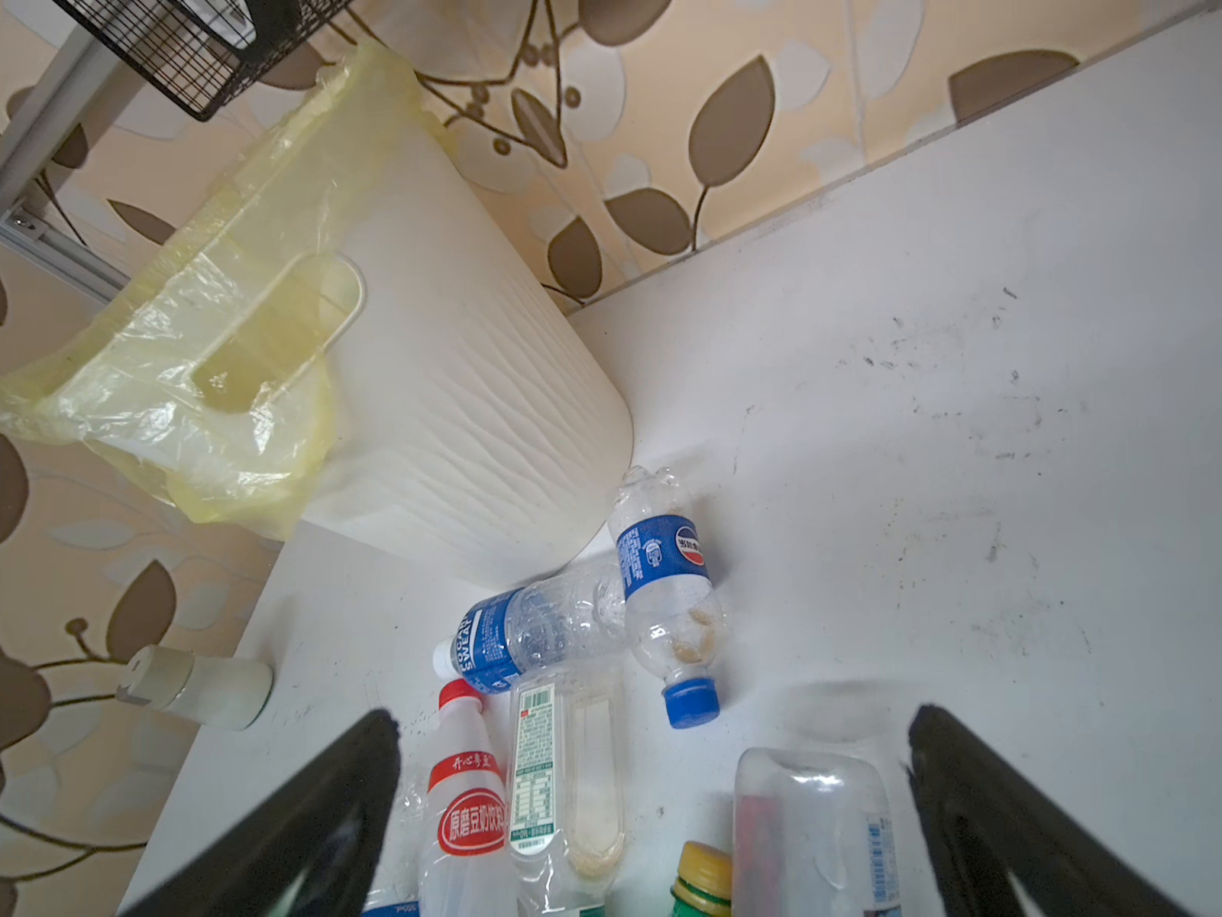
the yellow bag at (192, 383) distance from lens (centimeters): 22.6
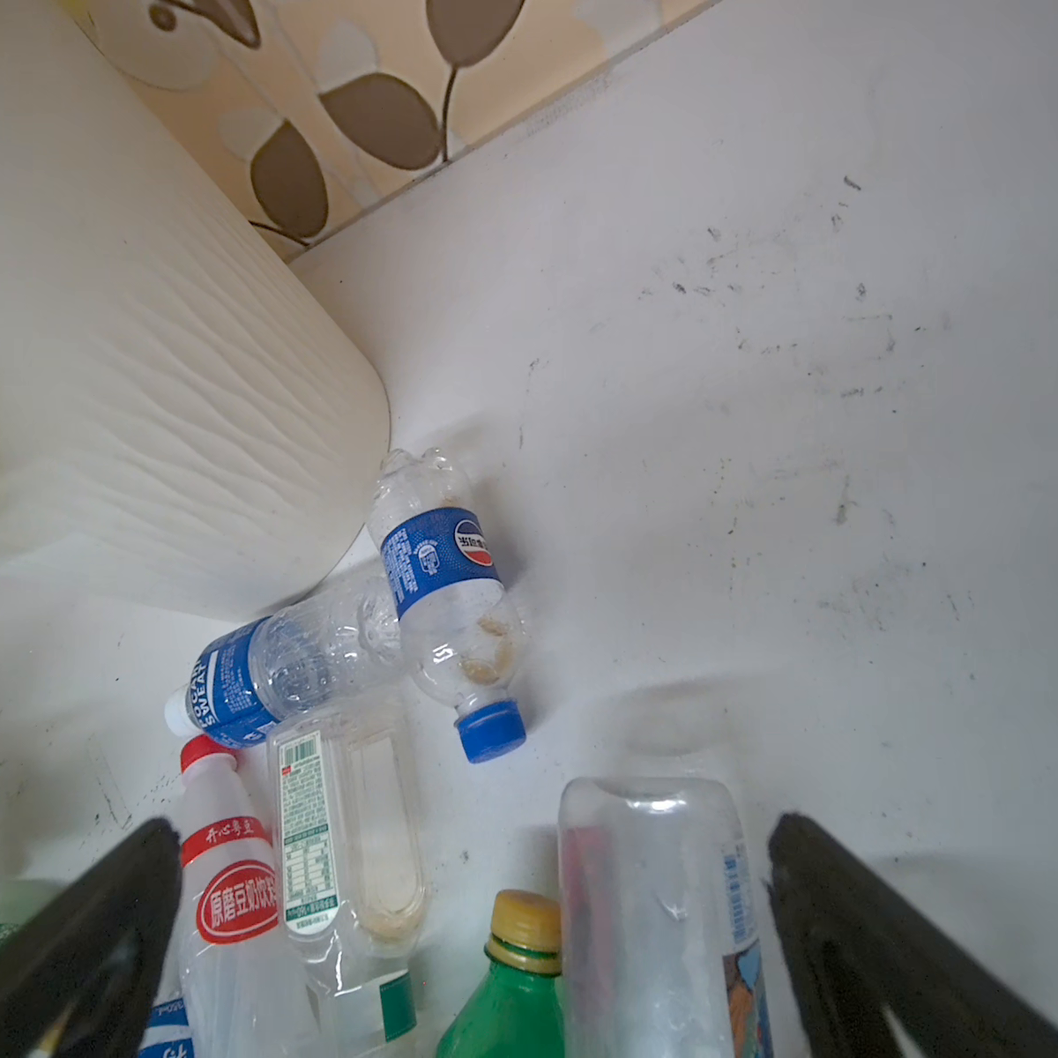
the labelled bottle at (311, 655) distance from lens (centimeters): 30.7
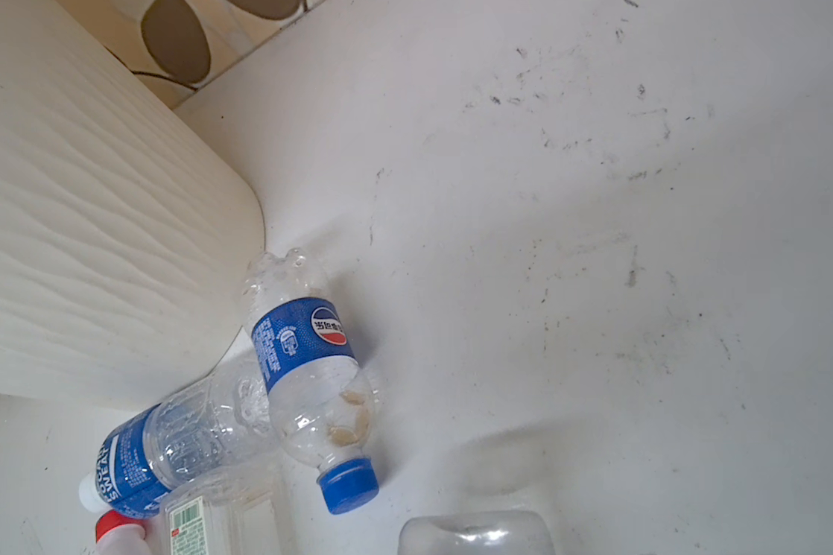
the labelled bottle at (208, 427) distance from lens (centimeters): 29.9
